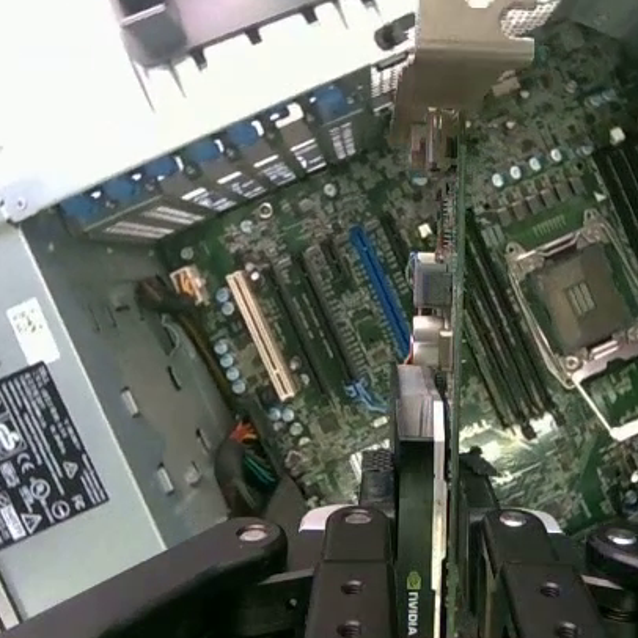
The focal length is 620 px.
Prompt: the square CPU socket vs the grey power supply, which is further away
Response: square CPU socket

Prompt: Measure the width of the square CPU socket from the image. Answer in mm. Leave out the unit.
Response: 47

